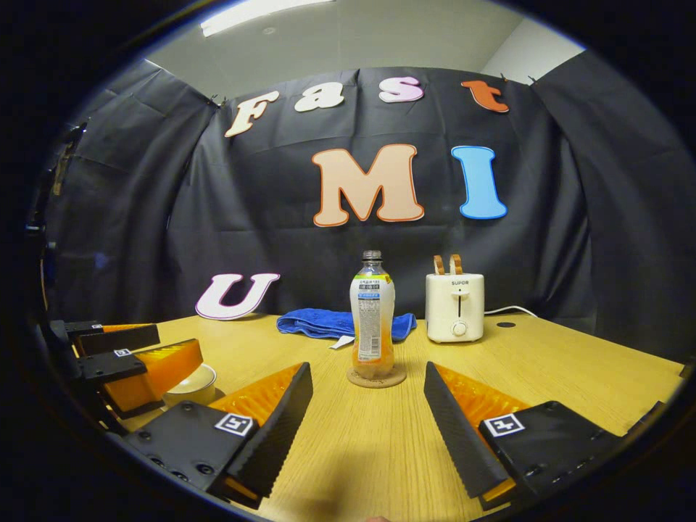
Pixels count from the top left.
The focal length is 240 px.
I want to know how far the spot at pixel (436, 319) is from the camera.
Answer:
46.8cm
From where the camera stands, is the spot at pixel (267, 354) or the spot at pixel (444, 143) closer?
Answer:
The spot at pixel (267, 354)
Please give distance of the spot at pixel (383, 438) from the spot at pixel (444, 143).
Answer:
89.9cm
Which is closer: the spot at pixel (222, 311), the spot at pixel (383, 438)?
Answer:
The spot at pixel (383, 438)
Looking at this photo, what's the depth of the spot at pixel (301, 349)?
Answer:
46.9cm
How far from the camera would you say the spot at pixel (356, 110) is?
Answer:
75.8cm
